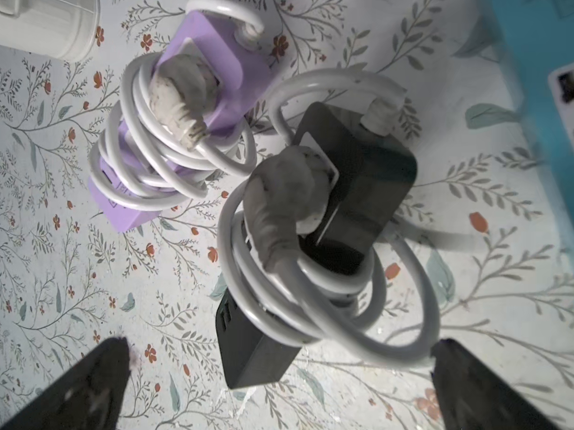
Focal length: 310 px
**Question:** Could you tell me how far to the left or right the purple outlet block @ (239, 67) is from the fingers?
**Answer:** 24 mm left

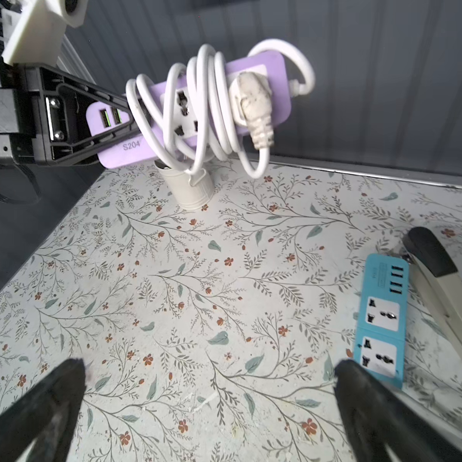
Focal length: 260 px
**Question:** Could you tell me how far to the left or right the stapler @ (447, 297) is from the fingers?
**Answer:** 268 mm right

